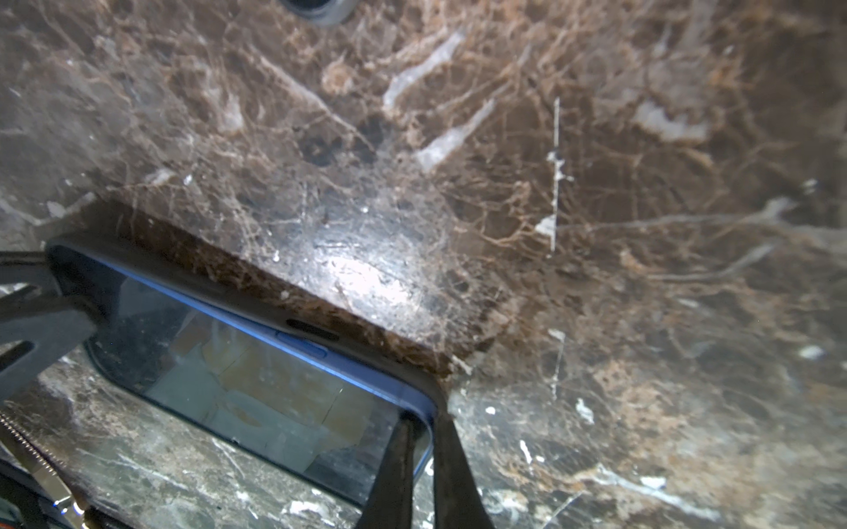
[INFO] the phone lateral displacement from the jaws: 2.6 inches to the left
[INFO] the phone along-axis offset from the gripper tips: 1.0 inches
